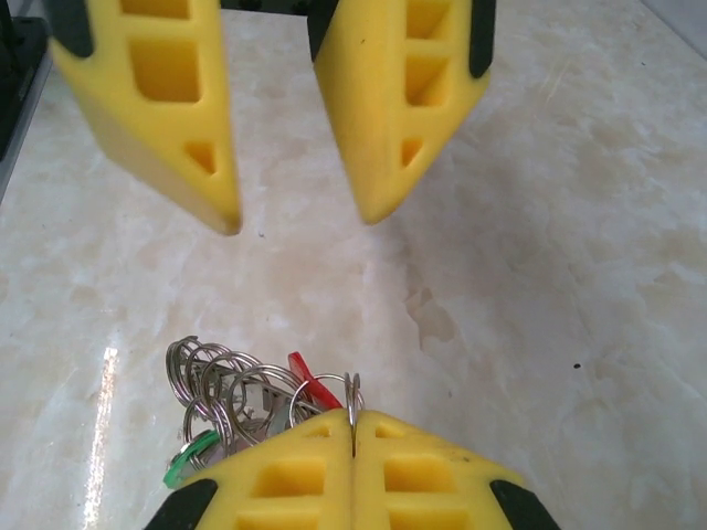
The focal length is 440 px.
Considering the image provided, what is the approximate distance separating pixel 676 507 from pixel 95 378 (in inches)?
12.55

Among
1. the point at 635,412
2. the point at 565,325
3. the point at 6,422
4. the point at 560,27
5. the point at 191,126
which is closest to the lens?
the point at 191,126

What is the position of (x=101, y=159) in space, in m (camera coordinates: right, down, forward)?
(-0.192, -0.084, 0.328)

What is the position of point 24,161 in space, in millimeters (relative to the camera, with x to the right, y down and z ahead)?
(-244, -80, 319)

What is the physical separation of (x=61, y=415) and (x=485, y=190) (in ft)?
1.046

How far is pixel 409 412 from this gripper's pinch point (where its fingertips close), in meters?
0.158

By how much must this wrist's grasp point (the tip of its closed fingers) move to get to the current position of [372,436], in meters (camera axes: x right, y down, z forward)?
(0.003, -0.005, -0.016)

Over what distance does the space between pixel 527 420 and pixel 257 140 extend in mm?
283

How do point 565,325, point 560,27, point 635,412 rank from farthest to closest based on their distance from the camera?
point 560,27
point 565,325
point 635,412

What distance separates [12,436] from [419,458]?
23.9 centimetres

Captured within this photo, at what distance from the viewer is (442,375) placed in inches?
10.09

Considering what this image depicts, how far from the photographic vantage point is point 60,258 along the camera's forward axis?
27.6 cm

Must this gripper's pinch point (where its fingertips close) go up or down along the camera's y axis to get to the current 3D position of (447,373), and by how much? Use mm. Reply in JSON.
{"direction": "down", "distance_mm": 26}

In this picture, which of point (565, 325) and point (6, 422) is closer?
point (6, 422)

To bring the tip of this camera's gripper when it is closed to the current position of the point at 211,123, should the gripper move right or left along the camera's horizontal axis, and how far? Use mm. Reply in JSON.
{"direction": "left", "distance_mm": 25}

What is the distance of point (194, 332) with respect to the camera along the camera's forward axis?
25.7cm

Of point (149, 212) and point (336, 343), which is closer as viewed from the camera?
point (336, 343)

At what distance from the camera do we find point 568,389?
25.9cm

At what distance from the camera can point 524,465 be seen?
9.14 inches

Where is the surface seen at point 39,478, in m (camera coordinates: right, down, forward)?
(-0.151, 0.101, 0.207)

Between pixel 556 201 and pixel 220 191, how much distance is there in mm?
332

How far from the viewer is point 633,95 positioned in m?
0.451

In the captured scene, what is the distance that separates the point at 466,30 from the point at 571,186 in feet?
1.038

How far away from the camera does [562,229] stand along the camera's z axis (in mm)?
332

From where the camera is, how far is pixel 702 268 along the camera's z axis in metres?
0.323

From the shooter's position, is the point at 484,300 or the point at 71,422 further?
the point at 484,300

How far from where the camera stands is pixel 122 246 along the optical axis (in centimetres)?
28.6
